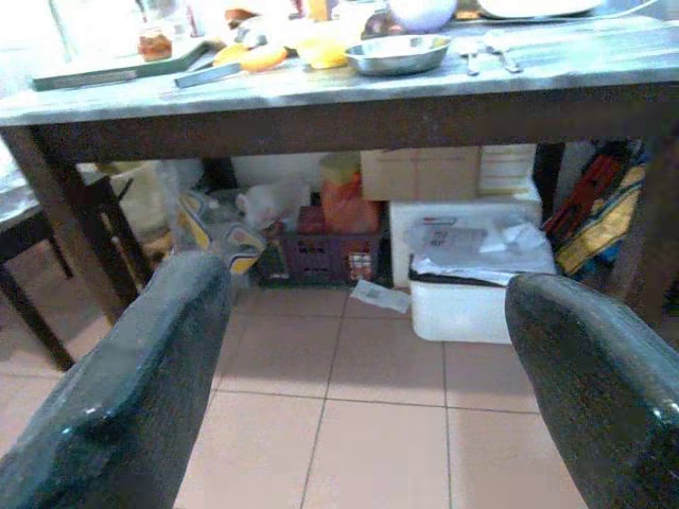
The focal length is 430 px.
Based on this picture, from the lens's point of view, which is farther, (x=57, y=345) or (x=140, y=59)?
(x=57, y=345)

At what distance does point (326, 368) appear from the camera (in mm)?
1093

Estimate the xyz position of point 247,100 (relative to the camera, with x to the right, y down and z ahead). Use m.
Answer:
(-0.131, -0.209, 0.583)

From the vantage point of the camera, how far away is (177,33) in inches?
38.43

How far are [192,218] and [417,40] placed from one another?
765mm

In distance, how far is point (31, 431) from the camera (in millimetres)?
55

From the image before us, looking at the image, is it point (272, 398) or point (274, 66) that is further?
point (272, 398)

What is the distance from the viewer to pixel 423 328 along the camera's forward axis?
3.610 ft

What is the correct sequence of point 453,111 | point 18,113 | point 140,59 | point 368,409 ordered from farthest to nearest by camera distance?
point 368,409 → point 140,59 → point 18,113 → point 453,111

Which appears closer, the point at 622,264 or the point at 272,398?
the point at 622,264

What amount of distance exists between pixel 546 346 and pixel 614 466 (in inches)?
0.96

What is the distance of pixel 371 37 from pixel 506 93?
0.44m

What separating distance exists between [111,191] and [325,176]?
1.976 ft

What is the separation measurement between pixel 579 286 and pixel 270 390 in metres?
1.04

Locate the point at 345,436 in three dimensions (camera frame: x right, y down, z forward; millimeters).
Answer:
(2, 395, 935)

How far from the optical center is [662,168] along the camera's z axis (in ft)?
1.93

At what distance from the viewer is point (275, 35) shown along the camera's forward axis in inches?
31.10

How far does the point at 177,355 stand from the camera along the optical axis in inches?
2.67

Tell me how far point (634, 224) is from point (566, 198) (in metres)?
0.61

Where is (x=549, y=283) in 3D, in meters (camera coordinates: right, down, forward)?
(0.044, 0.006, 0.092)

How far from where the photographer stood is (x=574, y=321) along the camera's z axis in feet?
0.26

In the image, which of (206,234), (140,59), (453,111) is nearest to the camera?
(453,111)

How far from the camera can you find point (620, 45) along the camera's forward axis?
59.7cm
